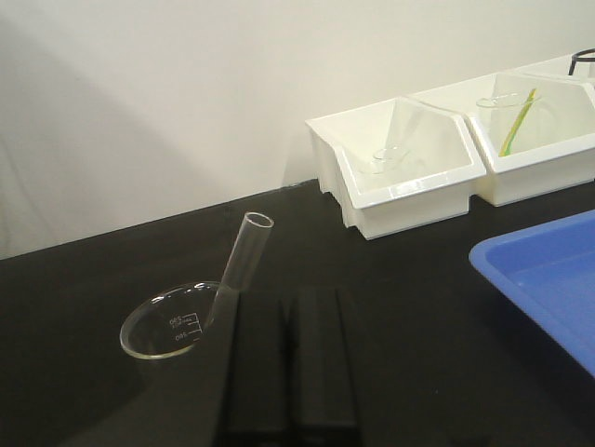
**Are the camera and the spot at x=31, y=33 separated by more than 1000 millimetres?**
no

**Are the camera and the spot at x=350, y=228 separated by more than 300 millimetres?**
yes

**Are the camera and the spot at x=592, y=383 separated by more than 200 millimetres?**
yes

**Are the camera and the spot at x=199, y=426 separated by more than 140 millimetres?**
no

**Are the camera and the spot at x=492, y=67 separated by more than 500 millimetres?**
yes

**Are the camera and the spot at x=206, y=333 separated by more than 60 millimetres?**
yes

